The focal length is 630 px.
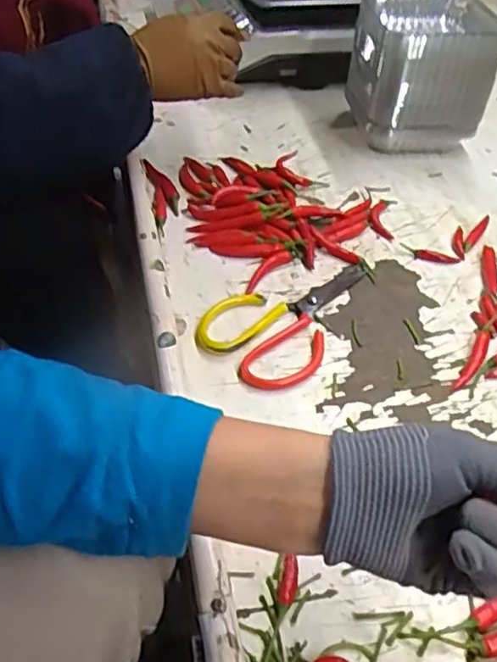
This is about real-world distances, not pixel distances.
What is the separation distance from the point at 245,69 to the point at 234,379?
1.625ft

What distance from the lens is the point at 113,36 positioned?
56.6 centimetres

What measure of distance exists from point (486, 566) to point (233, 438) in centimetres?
12.2

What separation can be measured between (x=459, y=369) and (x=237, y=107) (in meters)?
0.470

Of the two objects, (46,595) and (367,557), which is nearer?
(367,557)

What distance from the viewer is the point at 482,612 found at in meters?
0.369

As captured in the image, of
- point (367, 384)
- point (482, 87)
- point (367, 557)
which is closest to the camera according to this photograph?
point (367, 557)

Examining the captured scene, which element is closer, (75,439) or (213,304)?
(75,439)

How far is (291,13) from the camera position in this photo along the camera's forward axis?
794mm

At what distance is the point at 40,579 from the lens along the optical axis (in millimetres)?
332

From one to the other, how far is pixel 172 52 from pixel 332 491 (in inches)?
18.53

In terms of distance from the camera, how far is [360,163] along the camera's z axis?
2.379 ft

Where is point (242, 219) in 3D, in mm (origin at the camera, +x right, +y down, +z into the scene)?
(-6, -109, 613)

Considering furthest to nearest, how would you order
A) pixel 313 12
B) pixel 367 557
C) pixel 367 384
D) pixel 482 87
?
pixel 313 12 → pixel 482 87 → pixel 367 384 → pixel 367 557

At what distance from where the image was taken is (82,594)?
0.339 m

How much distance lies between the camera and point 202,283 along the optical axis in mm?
568

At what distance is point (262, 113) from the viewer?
798mm

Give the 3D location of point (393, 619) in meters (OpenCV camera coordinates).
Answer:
(0.085, 0.168, 0.371)

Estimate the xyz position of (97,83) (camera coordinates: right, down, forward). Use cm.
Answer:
(-13.0, -21.3, 54.0)

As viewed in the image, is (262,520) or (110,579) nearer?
(262,520)

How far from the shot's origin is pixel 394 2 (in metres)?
0.767

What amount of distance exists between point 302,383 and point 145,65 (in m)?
0.333
